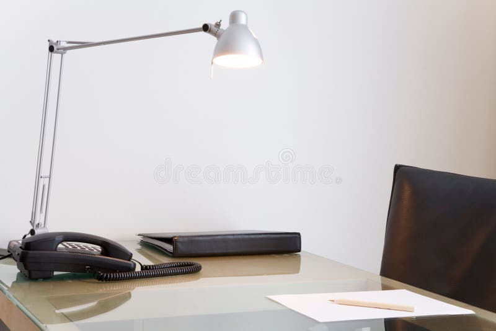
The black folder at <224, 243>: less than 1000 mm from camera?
no

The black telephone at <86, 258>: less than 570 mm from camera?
no

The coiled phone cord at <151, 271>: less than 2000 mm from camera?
yes

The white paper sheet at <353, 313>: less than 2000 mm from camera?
yes

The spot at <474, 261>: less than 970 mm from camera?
no

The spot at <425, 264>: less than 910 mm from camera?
no

